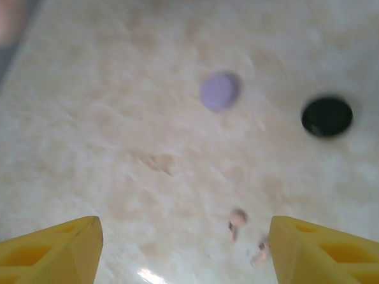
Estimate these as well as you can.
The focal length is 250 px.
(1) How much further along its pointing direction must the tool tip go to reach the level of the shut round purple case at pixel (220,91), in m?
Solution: In the pointing direction, the distance still to close between the jaws and the shut round purple case at pixel (220,91) is 0.248 m.
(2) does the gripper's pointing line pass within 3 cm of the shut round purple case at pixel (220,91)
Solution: no
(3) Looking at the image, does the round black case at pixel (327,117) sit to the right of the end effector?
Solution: yes
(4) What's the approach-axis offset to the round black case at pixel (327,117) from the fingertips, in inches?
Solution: Counting only the direction the gripper points, the round black case at pixel (327,117) is ahead of the jaw tips by 6.9 in.
